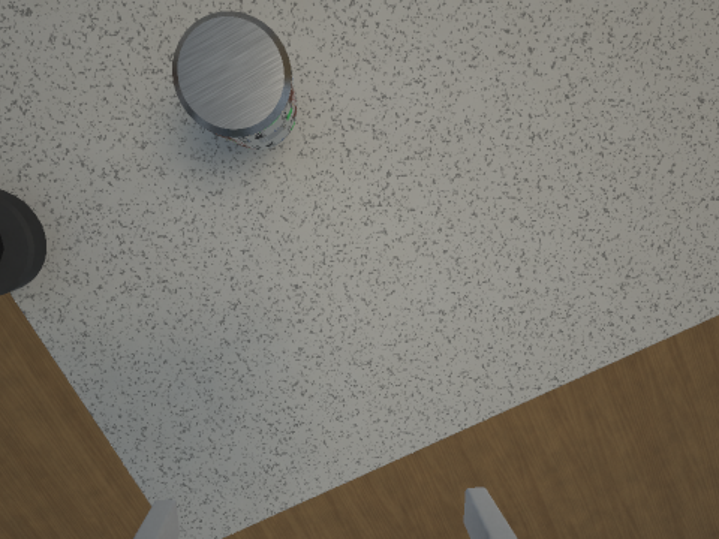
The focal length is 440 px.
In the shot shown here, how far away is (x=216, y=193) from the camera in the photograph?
36.5cm

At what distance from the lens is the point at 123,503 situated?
4.140 feet

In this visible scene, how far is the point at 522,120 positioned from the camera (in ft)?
1.255

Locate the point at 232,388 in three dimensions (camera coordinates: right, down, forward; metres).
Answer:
(-0.119, 0.111, 0.403)

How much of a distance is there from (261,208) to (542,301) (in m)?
0.272

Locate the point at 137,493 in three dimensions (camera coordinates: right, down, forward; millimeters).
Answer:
(-660, 662, 1260)

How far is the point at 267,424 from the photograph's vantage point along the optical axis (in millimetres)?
414

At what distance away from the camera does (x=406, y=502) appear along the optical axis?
1.366 m

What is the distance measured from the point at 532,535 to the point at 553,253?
1.400 meters

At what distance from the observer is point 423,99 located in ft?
1.212

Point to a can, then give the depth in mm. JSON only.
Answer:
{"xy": [235, 80], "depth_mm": 238}

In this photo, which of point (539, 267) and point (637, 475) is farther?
point (637, 475)

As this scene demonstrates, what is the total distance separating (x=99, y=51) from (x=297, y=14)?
0.519ft

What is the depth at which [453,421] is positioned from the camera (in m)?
0.435

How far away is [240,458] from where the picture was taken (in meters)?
0.419

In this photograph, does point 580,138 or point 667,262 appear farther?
point 667,262

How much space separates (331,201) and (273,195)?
0.165 feet
